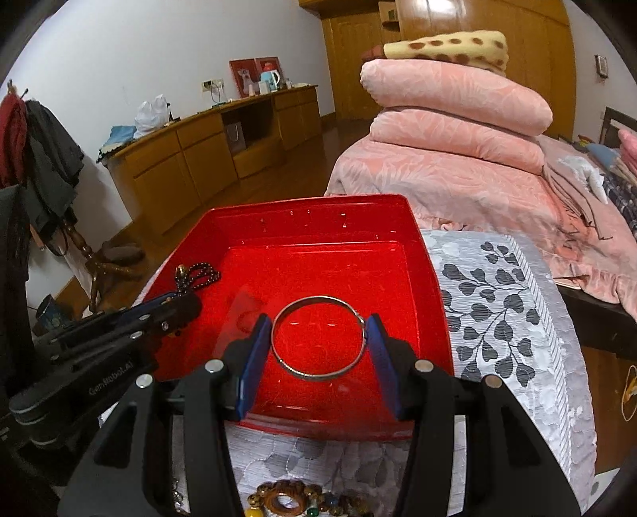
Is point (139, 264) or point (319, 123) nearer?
point (139, 264)

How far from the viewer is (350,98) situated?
3.112 metres

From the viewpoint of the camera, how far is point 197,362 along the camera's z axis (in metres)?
0.205

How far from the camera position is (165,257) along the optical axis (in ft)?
4.072

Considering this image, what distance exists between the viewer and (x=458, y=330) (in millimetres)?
192

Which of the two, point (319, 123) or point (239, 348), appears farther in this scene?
point (319, 123)

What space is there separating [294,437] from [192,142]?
165.7cm

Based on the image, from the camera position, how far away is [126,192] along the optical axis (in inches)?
46.41

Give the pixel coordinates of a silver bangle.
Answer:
(318, 338)

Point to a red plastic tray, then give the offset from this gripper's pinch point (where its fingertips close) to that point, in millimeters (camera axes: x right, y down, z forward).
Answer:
(426, 302), offset (83, -4, 51)

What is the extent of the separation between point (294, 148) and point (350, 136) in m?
0.669

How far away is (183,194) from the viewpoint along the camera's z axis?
1358mm

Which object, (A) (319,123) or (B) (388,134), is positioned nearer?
(B) (388,134)

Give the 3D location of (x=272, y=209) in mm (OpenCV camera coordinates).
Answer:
(-56, -61, 284)

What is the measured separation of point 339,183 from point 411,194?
0.212 metres

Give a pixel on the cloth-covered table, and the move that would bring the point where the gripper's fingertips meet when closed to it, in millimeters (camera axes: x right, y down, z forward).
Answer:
(497, 302), offset (184, 6, 74)

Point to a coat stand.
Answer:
(95, 268)

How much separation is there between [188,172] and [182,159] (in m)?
0.100

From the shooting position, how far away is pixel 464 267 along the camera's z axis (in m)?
0.246

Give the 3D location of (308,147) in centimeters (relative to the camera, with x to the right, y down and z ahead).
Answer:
(-11.3, -113.1, 225.5)

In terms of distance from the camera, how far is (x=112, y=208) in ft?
4.105
